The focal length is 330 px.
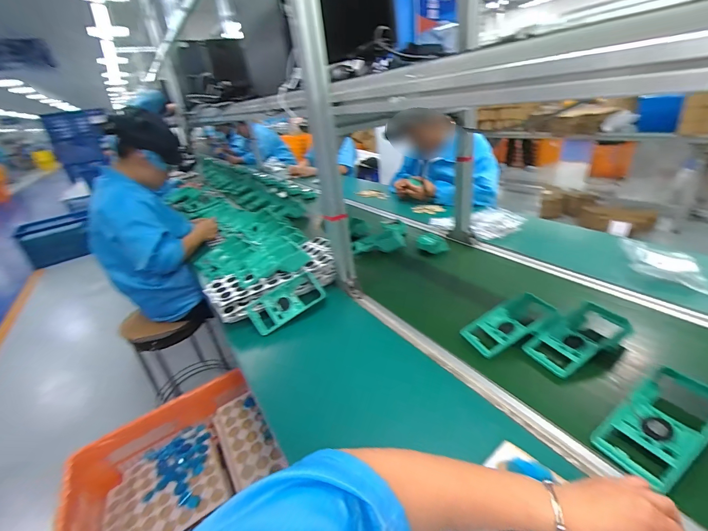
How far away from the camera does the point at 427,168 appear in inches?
61.70

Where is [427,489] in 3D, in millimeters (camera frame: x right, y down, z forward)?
(73, 225, 326)

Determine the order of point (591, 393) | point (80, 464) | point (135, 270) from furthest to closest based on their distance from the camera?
1. point (135, 270)
2. point (80, 464)
3. point (591, 393)

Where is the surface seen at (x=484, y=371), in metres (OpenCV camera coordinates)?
(0.258, 0.209, 0.644)

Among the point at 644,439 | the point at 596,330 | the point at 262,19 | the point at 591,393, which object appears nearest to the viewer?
the point at 644,439

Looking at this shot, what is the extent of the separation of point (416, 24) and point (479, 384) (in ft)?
8.732

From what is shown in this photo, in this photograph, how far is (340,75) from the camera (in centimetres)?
78.5

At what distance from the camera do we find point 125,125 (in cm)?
111.9

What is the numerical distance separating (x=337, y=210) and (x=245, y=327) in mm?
364

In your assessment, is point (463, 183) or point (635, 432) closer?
point (635, 432)

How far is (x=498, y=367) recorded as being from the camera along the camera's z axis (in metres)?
0.630

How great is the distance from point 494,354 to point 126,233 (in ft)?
4.172

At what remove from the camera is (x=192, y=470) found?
1.005 m

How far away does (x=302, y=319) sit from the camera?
2.724 ft

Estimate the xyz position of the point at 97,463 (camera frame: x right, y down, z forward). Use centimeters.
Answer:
(-77.5, 59.8, 98.1)

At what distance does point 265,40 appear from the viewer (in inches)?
46.81

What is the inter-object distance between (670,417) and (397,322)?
46.1 centimetres

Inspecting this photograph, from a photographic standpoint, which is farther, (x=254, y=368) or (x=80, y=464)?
(x=80, y=464)

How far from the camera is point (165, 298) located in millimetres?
1352

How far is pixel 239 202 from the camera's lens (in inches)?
78.64

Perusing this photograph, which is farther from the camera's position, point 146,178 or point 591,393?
point 146,178

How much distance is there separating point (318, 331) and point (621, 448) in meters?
0.604

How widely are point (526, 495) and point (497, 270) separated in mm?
820
